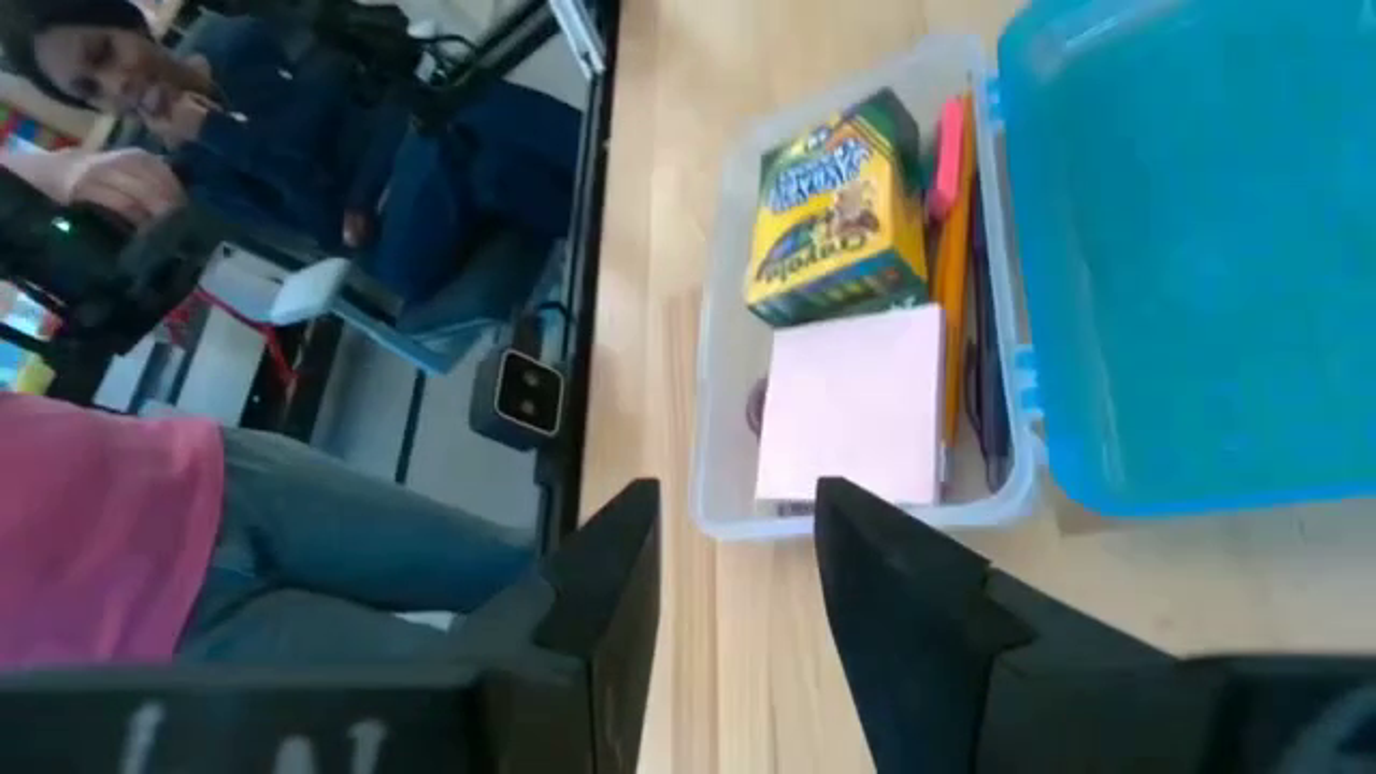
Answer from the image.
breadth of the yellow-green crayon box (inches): 2.9
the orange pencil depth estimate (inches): 11.1
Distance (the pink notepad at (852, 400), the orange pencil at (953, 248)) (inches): 3.0
